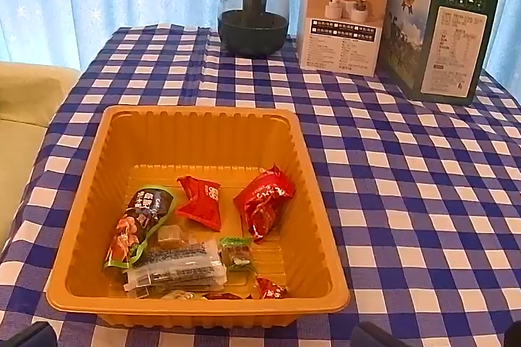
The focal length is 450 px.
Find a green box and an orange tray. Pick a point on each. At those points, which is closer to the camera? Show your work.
Green box: at (439, 29), depth ≈ 58.7 cm
Orange tray: at (199, 125), depth ≈ 50.3 cm
Comparison: 50.3 < 58.7
Closer: orange tray
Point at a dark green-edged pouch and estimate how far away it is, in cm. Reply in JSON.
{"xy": [137, 228], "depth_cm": 40.4}
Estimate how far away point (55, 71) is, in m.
1.153
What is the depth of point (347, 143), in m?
0.573
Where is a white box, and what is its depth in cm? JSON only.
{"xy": [342, 17], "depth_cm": 67.4}
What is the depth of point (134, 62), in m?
0.745
